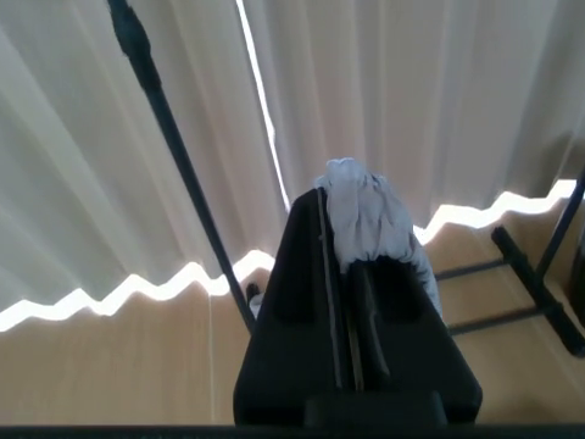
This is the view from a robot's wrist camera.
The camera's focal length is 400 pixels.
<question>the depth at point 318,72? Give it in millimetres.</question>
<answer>Roughly 833 millimetres.</answer>
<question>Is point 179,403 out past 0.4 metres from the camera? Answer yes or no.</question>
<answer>Yes.</answer>
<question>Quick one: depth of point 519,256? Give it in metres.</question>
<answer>Roughly 1.082 metres.</answer>
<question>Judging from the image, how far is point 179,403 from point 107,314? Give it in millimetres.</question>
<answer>Roughly 386 millimetres.</answer>
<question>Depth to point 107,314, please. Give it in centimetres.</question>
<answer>Roughly 121.1 centimetres.</answer>
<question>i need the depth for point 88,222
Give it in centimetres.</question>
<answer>Roughly 106.1 centimetres.</answer>
